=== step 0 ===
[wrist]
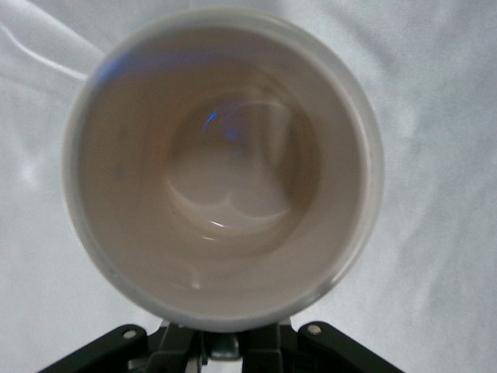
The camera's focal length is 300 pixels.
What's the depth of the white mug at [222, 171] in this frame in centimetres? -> About 17.0 cm.
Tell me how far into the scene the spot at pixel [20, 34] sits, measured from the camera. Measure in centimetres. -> About 19.3 cm.
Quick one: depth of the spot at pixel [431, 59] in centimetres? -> About 19.6 cm.
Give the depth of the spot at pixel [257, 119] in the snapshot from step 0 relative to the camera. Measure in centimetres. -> About 16.5 cm.
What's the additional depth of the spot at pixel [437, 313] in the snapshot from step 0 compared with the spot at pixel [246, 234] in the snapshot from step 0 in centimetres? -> About 5.0 cm.
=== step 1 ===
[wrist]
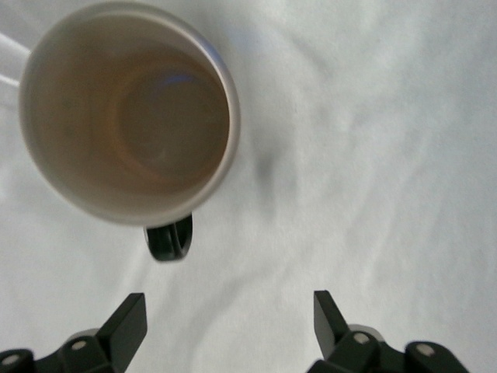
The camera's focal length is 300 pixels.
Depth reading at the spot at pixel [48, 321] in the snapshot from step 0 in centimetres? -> About 22.7 cm.
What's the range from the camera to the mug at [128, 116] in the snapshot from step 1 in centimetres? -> About 20.5 cm.
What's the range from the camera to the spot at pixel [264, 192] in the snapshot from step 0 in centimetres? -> About 17.4 cm.
